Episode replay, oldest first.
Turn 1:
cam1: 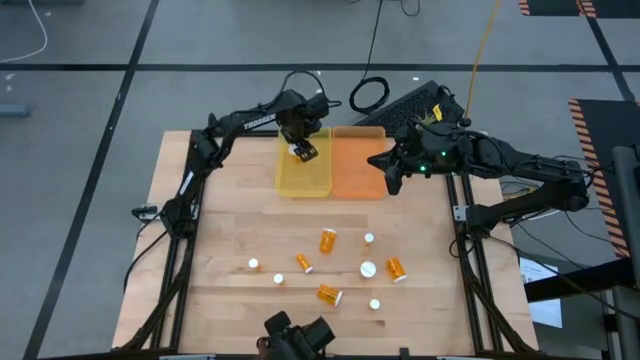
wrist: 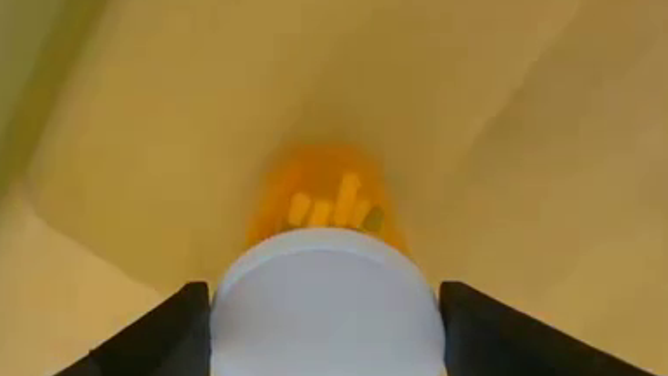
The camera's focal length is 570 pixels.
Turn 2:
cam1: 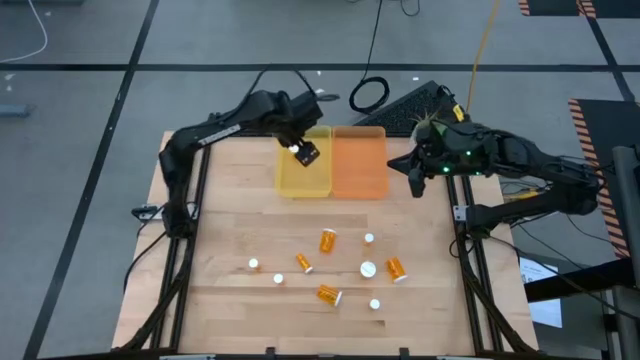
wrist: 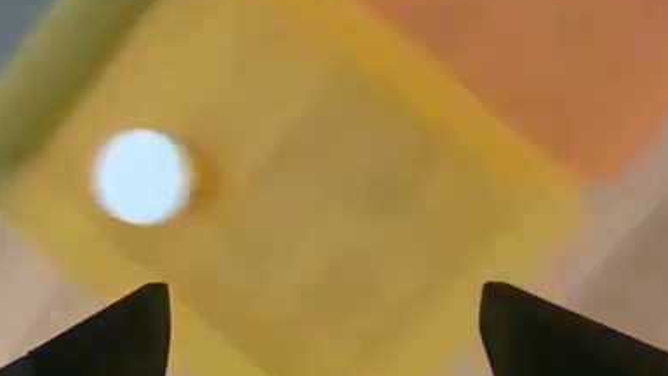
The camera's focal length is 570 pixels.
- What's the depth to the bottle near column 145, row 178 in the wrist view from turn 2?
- 255 mm
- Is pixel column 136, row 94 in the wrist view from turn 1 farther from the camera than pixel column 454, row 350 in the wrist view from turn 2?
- No
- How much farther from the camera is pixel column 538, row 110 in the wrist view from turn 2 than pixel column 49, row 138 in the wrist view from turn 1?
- 173 mm
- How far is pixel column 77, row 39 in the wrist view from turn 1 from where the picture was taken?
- 144 mm
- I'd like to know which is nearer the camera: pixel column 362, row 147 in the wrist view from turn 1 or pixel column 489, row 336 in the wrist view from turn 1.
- Pixel column 489, row 336 in the wrist view from turn 1
